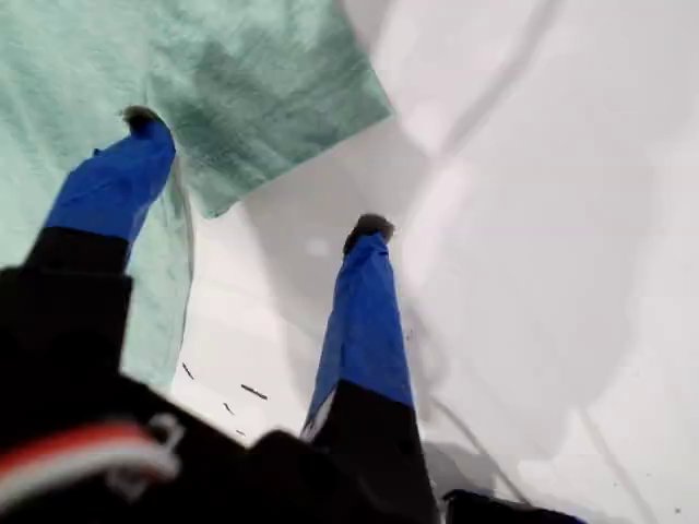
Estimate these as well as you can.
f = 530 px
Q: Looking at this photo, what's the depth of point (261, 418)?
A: 0.318 m.
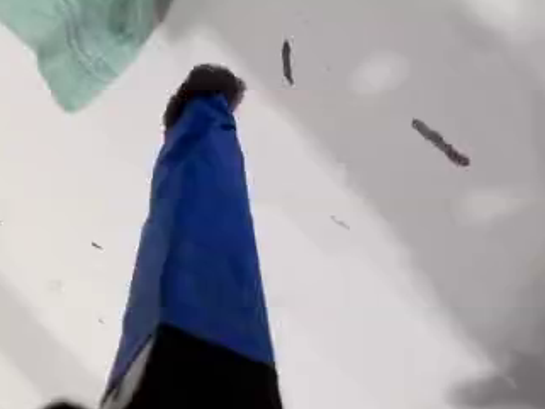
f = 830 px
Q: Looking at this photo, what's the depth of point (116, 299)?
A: 0.279 m.
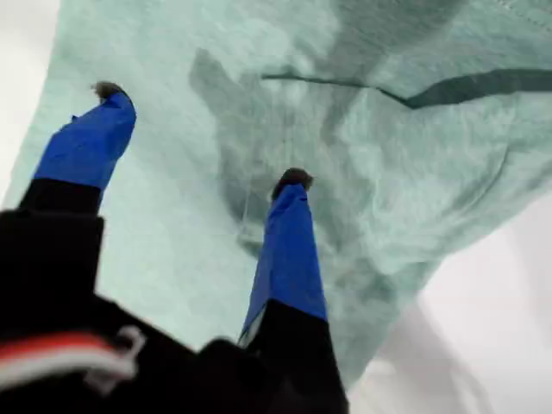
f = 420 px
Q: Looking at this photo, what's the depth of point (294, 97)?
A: 0.214 m.
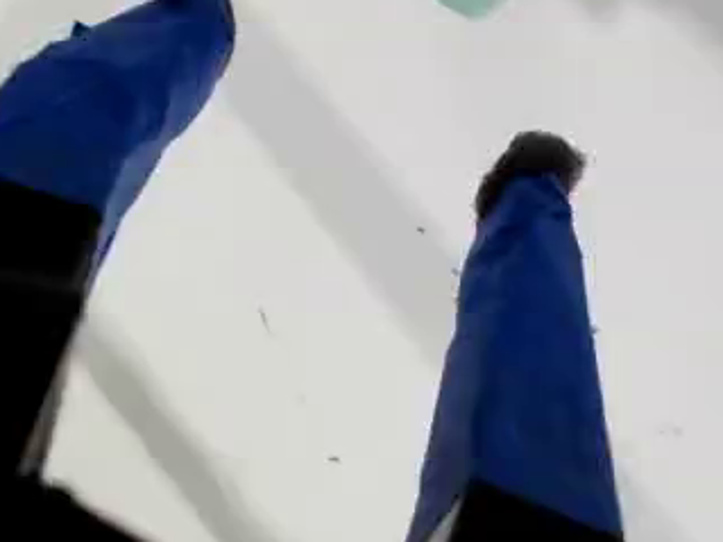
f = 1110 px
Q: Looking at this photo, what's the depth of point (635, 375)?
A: 0.257 m.
